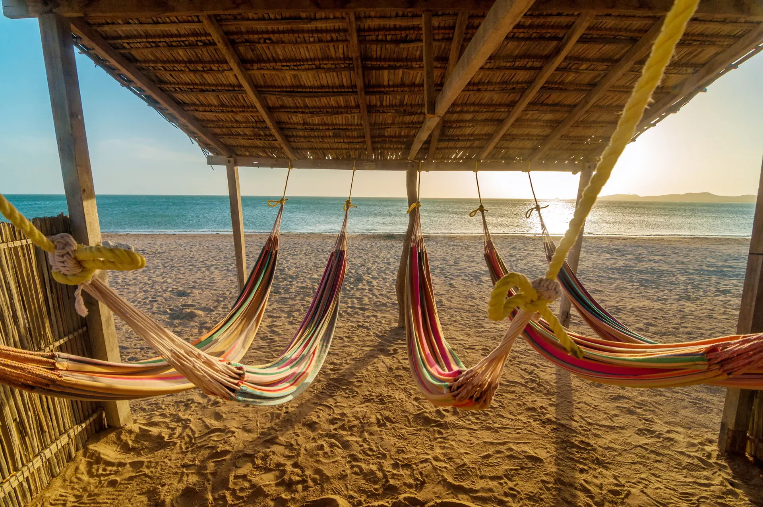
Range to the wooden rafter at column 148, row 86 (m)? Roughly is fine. 2.82
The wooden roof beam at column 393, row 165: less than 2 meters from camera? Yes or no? no
